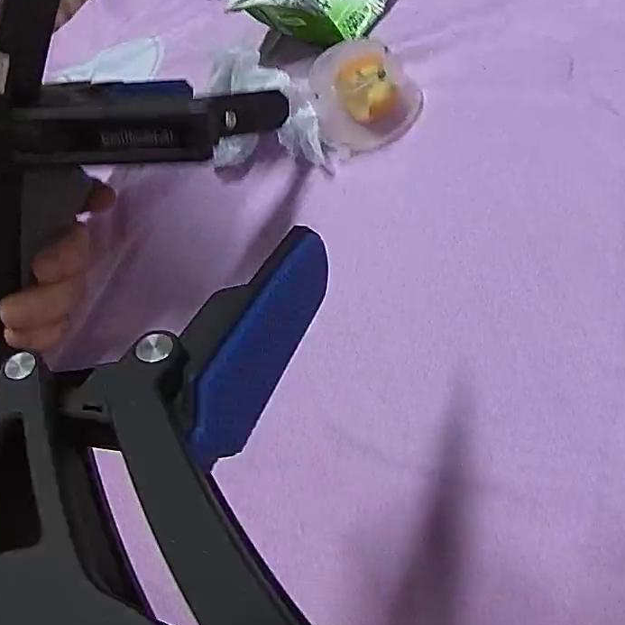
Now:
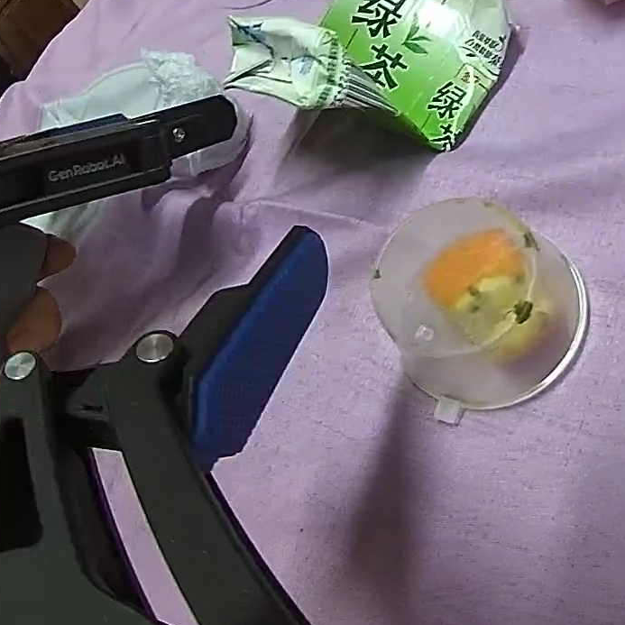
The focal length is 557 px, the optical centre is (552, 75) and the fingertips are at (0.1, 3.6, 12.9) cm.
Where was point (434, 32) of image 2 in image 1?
out of view
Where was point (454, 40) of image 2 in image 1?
out of view
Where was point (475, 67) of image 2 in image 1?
[371, 3]
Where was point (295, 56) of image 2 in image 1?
out of view
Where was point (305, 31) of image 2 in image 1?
out of view
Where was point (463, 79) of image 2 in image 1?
[364, 10]
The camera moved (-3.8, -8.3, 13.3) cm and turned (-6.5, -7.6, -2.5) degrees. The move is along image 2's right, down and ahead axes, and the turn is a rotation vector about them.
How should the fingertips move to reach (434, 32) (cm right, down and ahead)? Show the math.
Match in image 1: out of view, so can't triangulate
Estimated depth ≈ 19.5 cm
Right of the camera = (x - centre x) · depth / focal length = (434 - 552) · 19.5 / 557 = -4.1 cm
Down from the camera = (y - centre y) · depth / focal length = (32 - 75) · 19.5 / 557 = -1.5 cm
Offset = (right, down, depth) - fingertips = (-4.1, -1.5, 19.5) - (0.1, 3.6, 12.9) = (-4.2, -5.1, 6.6) cm
Would closing now pinch that exact spot? no
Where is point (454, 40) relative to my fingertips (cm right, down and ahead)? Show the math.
Match in image 1: out of view, so can't triangulate
Estimated depth ≈ 19.4 cm
Right of the camera = (x - centre x) · depth / focal length = (454 - 552) · 19.4 / 557 = -3.4 cm
Down from the camera = (y - centre y) · depth / focal length = (40 - 75) · 19.4 / 557 = -1.2 cm
Offset = (right, down, depth) - fingertips = (-3.4, -1.2, 19.4) - (0.1, 3.6, 12.9) = (-3.5, -4.8, 6.5) cm
Would closing now pinch that exact spot? no
